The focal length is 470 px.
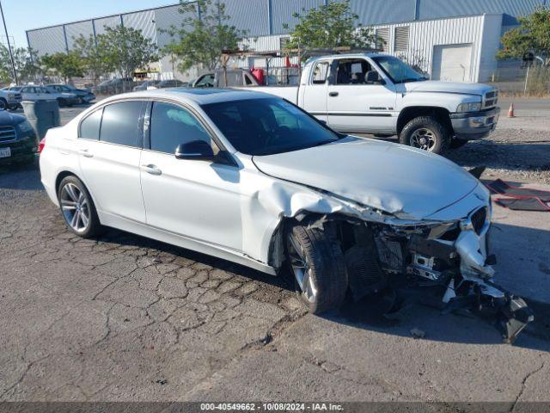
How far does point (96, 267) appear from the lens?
15.4 feet

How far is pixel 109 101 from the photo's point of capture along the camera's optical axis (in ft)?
16.7

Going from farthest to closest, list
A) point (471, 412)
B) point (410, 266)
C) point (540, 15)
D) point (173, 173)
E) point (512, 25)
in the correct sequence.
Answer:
1. point (512, 25)
2. point (540, 15)
3. point (173, 173)
4. point (410, 266)
5. point (471, 412)

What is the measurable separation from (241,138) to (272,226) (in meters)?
0.99

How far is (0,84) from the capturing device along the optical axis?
209 feet

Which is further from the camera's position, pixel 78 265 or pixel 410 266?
pixel 78 265

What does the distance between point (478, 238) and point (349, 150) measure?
137cm

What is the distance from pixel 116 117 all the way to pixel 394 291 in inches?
130

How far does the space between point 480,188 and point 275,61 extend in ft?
94.4

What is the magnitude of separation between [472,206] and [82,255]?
12.6 feet

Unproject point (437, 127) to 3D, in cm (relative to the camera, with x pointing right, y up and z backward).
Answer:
(293, 141, -848)

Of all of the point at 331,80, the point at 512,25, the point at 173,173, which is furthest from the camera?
the point at 512,25

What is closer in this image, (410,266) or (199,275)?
(410,266)

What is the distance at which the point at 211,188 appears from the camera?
13.0 ft

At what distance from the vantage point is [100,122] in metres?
5.11

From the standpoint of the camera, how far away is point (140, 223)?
184 inches

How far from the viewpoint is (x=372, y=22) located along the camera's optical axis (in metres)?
42.9

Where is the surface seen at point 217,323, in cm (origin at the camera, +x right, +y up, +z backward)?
(-44, -90, -362)

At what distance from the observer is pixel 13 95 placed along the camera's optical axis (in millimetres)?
29234

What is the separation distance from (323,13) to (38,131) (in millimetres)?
13196

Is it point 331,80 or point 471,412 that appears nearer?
point 471,412

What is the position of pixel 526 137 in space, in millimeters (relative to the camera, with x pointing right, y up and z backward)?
(6024, 1658, -11289)

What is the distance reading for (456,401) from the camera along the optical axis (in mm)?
2742
